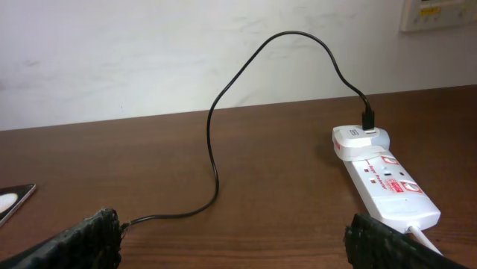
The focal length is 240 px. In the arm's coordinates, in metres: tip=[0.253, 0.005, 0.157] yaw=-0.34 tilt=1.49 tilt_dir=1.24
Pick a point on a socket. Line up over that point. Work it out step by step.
Socket: at (384, 179)
Going straight down, the gripper lands: below the picture
Gap right in the picture ≈ 0.164 m
Gap up in the picture ≈ 0.166 m
Picture right, in the arm's axes = (cos(yaw), sin(yaw)) = (cos(-0.34), sin(-0.34)) = (0.943, -0.333)
Picture up, in the arm's axes = (-sin(yaw), cos(yaw)) = (0.333, 0.943)
Move = gap right × picture right + gap up × picture up = 0.164 × (0.943, -0.333) + 0.166 × (0.333, 0.943) = (0.210, 0.102) m
Goal = tip + move = (0.253, 0.005) + (0.210, 0.102) = (0.463, 0.107) m
Length of the move = √(0.210² + 0.102²) = 0.233 m
Lined up already (within 0.02 m)? 0.233 ≥ 0.02, so no
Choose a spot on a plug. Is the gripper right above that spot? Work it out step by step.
Plug: at (368, 119)
Going straight down, the gripper lands: below the picture
Gap right in the picture ≈ 0.176 m
Gap up in the picture ≈ 0.245 m
Picture right, in the arm's axes = (cos(yaw), sin(yaw)) = (cos(-0.34), sin(-0.34)) = (0.943, -0.333)
Picture up, in the arm's axes = (-sin(yaw), cos(yaw)) = (0.333, 0.943)
Move = gap right × picture right + gap up × picture up = 0.176 × (0.943, -0.333) + 0.245 × (0.333, 0.943) = (0.248, 0.172) m
Goal = tip + move = (0.253, 0.005) + (0.248, 0.172) = (0.501, 0.177) m
Length of the move = √(0.248² + 0.172²) = 0.302 m
Lined up (within 0.02 m)? 0.302 ≥ 0.02, so no
